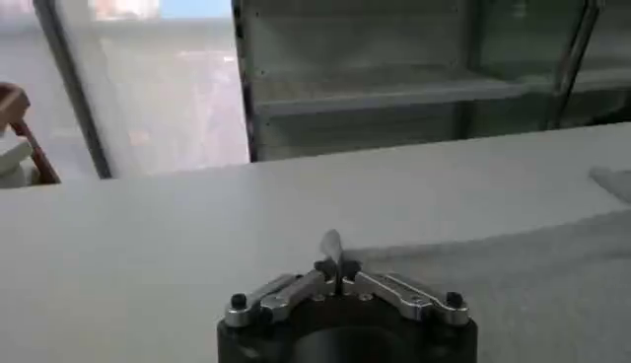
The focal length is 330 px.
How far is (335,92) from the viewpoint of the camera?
1.028 metres

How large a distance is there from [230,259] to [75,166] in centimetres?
164.0

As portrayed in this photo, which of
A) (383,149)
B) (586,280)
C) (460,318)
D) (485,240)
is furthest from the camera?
(383,149)

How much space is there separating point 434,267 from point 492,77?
1215 millimetres

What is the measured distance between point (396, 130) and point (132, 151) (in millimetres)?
1220

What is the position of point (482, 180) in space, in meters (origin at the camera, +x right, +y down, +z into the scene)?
(0.194, -0.007, 0.379)

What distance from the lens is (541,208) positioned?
12.78 inches

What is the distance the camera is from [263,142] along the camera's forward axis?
1.352m

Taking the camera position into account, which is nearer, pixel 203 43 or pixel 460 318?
pixel 460 318

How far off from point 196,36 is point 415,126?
3.302 feet

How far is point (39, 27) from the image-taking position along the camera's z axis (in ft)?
4.100

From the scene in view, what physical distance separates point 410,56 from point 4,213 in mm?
1358

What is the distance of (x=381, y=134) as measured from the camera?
1434 mm

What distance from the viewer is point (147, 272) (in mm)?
254

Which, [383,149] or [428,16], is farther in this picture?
[428,16]

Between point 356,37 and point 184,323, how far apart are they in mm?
1266

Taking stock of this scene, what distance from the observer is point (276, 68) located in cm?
125.3

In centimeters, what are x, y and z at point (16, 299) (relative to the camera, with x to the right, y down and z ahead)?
(-21.6, 8.2, 23.3)

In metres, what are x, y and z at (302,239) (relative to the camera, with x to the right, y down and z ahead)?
(-0.013, 0.047, 0.288)

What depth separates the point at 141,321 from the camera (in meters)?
0.215

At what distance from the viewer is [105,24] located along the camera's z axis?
127.1cm

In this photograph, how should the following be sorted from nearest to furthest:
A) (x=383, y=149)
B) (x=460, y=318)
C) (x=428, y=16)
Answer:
(x=460, y=318), (x=383, y=149), (x=428, y=16)

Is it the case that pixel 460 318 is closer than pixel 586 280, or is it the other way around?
pixel 460 318
